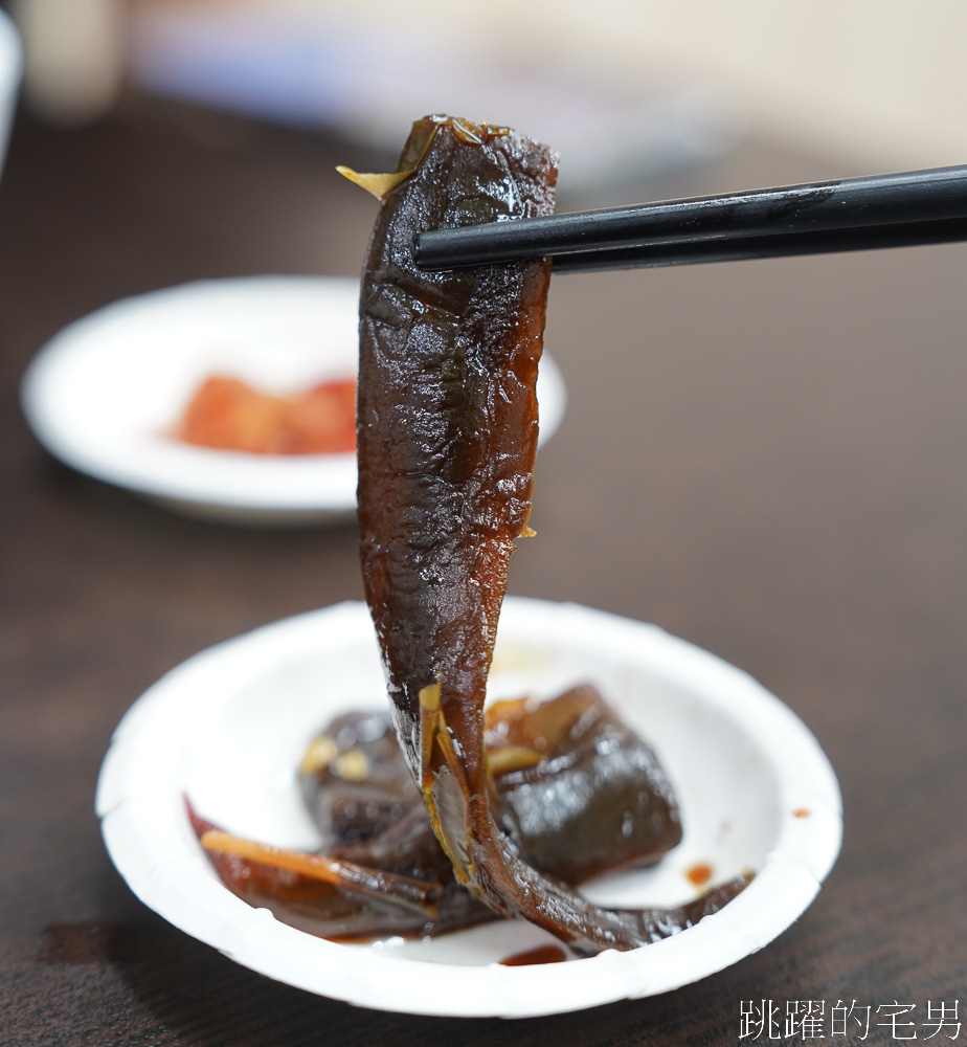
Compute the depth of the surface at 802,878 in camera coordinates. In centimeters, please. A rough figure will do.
Somewhere near 26 cm.

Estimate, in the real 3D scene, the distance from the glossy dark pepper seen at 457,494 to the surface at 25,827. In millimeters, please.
It's about 105 mm.

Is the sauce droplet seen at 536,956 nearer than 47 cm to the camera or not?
yes

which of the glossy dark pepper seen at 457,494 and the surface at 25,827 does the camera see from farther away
The surface at 25,827 is further.

